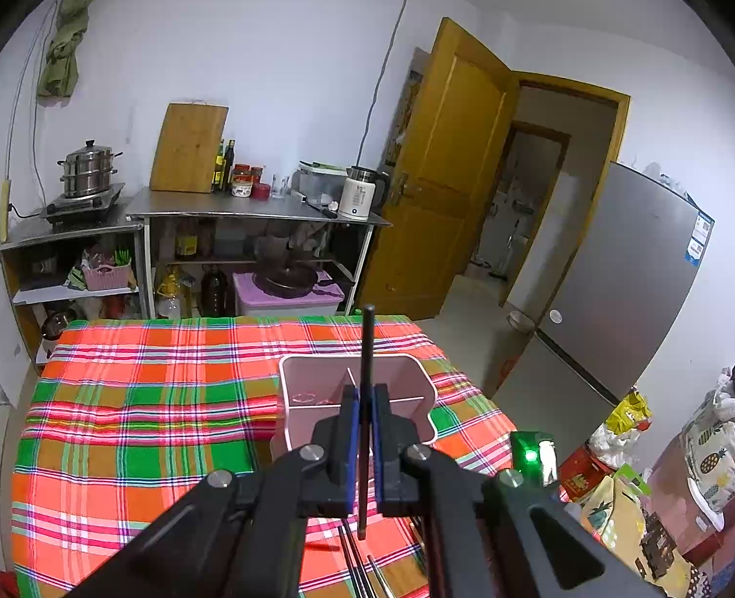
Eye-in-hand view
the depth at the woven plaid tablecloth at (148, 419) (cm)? 27.2cm
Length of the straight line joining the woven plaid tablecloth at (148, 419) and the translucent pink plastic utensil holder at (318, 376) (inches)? 9.1in
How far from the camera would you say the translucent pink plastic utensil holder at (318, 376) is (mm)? 288mm
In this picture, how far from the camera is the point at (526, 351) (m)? 1.126m
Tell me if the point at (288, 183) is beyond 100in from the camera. No
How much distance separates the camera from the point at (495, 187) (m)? 3.142m
